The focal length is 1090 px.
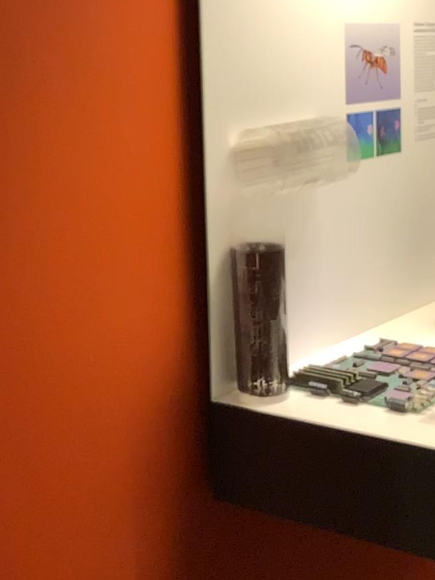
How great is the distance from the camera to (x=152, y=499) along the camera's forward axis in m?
1.63

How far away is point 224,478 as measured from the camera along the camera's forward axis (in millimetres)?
1727

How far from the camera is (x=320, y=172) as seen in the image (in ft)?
5.96

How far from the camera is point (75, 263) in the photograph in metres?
1.45

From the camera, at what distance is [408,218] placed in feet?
6.63

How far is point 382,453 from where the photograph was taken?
1507 millimetres

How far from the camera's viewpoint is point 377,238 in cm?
198

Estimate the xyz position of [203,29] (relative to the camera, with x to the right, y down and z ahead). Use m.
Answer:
(-0.02, -0.38, 1.58)

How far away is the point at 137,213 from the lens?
1.55 m

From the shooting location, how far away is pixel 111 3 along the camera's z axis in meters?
1.45
